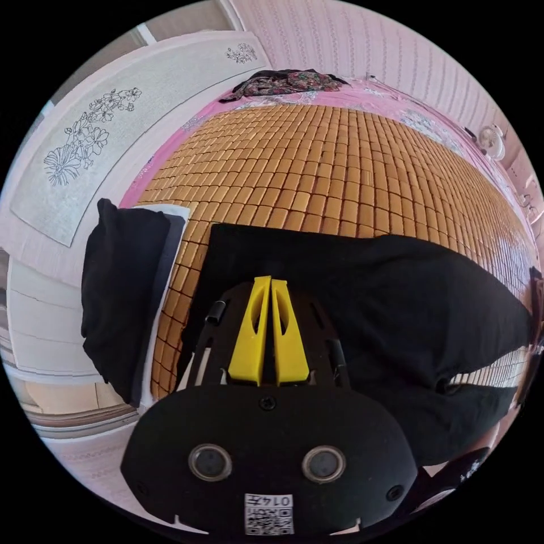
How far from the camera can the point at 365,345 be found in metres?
0.142

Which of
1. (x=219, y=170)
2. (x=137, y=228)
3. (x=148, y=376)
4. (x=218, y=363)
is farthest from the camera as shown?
(x=219, y=170)

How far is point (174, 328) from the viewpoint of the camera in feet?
0.623

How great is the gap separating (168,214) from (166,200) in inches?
5.52

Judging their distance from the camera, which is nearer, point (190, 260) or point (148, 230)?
point (148, 230)

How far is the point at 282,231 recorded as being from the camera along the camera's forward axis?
0.194 meters

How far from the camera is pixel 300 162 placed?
0.226m

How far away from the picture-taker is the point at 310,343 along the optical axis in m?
0.073

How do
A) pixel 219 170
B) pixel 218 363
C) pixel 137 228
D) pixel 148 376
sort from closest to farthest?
1. pixel 218 363
2. pixel 137 228
3. pixel 148 376
4. pixel 219 170

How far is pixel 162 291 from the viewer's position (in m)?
0.189

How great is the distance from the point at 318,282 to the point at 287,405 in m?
0.136

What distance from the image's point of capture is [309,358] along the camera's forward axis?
6.6 centimetres

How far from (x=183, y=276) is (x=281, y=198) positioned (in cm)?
18.0

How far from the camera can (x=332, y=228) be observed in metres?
0.185

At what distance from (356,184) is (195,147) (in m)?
0.421

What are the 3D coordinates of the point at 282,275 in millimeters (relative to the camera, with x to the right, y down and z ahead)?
(10, -2, 178)

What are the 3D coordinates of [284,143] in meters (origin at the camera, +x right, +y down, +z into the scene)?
(0.021, -0.264, 0.250)

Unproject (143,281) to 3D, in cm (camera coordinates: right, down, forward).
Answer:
(-15.5, 0.5, 15.2)

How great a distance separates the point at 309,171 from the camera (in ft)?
0.714

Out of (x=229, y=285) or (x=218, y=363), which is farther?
(x=229, y=285)

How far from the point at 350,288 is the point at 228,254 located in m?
0.152

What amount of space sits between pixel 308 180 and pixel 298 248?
0.119 meters

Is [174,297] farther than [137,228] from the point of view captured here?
Yes
